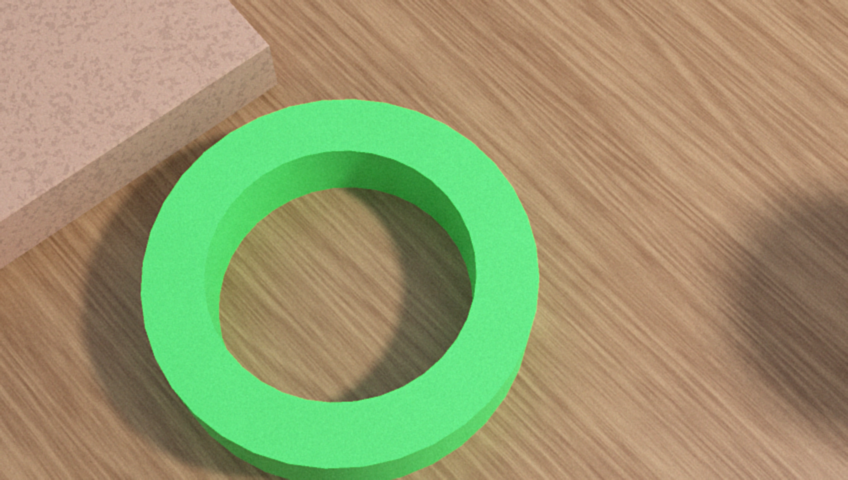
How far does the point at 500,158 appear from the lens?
0.346 meters

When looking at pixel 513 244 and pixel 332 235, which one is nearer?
pixel 513 244

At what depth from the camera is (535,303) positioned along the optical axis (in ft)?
0.986

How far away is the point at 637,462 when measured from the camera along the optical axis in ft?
1.007

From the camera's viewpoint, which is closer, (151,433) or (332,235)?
(151,433)

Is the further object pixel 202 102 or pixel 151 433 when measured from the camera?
pixel 202 102

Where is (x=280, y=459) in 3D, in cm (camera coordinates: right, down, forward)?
(-3.7, 5.7, 28.3)

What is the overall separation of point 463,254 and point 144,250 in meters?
0.097

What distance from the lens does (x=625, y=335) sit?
0.322m

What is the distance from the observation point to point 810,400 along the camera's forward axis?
1.031ft

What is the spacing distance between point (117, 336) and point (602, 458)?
14.5cm

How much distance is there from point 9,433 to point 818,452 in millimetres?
229

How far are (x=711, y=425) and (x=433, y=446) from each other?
0.083 m

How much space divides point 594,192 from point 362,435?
11.1 centimetres

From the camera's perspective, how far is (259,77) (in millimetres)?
346

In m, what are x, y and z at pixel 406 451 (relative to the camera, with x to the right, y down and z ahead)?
(-0.005, 0.055, 0.284)

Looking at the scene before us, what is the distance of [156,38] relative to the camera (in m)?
0.336

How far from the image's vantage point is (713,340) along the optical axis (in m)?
0.322

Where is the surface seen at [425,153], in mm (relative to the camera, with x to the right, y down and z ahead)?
(0, -25, 319)

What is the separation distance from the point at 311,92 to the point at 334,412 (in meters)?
0.116

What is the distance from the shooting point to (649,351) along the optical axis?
32.0 cm
